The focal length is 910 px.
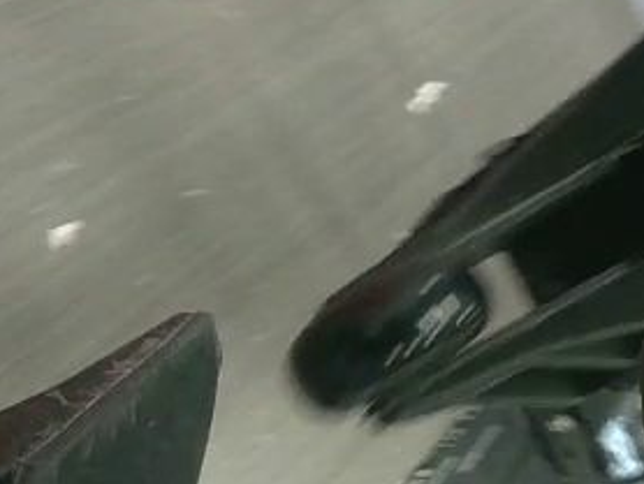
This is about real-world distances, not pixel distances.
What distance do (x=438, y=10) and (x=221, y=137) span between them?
191 millimetres

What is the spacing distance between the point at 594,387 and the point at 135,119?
0.767ft

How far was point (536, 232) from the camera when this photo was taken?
0.256 metres

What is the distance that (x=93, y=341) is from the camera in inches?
14.61

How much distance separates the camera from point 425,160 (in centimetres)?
51.2

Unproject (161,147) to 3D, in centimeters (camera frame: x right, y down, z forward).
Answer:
(-6.9, -4.2, 40.8)

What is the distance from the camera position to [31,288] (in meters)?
0.360

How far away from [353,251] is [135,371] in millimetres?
348

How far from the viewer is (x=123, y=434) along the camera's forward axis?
11.0cm

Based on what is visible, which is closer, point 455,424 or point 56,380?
point 56,380

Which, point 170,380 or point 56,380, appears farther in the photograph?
point 56,380

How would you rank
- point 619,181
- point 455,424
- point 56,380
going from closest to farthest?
point 619,181, point 56,380, point 455,424

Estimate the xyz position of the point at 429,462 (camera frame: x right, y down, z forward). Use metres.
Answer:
(0.056, 0.113, 0.465)

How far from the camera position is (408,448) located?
460 mm

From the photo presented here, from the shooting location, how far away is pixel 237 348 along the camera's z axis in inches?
16.16

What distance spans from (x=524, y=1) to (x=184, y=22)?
0.906ft

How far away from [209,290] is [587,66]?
0.367 meters

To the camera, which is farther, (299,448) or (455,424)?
(455,424)

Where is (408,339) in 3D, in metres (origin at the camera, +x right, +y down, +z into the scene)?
(0.019, 0.020, 0.191)

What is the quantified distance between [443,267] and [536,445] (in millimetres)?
343

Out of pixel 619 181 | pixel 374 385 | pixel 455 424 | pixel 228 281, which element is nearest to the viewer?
pixel 374 385

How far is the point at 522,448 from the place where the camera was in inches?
19.96

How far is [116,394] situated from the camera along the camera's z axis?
0.110 meters
